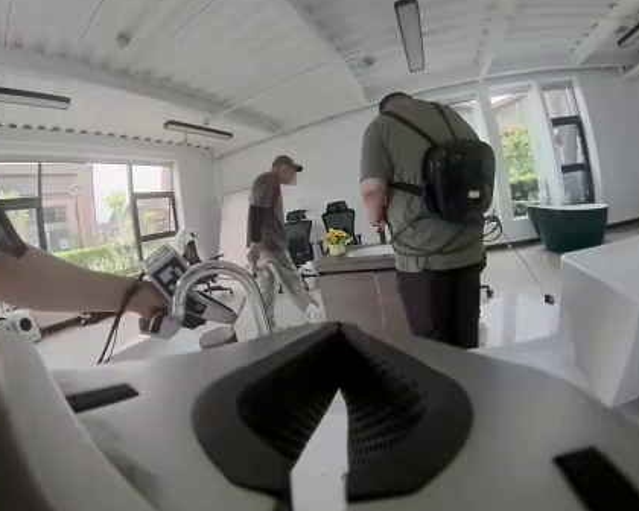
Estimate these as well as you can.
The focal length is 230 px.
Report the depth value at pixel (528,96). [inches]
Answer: 78.2 in.
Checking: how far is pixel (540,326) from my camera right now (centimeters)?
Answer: 115.5 cm.
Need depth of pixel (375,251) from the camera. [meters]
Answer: 1.459 m.
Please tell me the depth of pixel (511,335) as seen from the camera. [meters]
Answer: 1.217 m.
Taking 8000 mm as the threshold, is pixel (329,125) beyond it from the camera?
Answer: No.
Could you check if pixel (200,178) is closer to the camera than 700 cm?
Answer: Yes.
